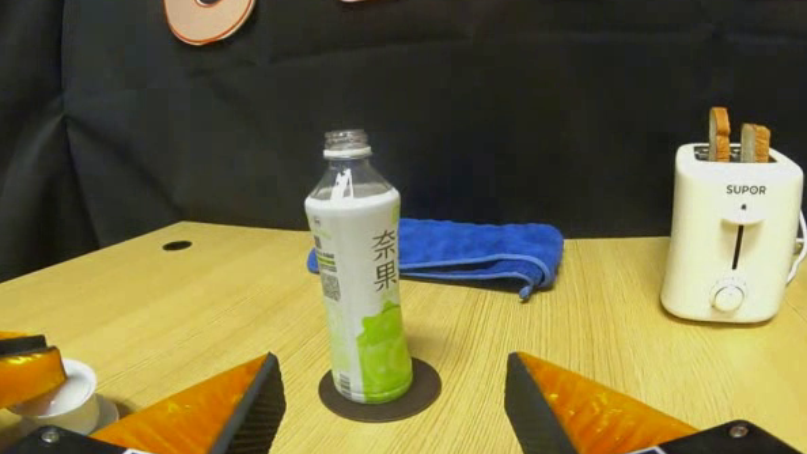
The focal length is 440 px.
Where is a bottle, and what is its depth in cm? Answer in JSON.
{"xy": [357, 287], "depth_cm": 24.1}
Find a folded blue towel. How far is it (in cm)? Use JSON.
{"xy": [474, 253], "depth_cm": 45.3}
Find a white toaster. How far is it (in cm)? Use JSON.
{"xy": [732, 235], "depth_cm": 25.8}
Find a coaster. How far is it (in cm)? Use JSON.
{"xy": [386, 413], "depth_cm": 25.2}
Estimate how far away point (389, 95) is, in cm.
56.6
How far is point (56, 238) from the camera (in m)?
0.76
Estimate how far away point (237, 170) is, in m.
0.71
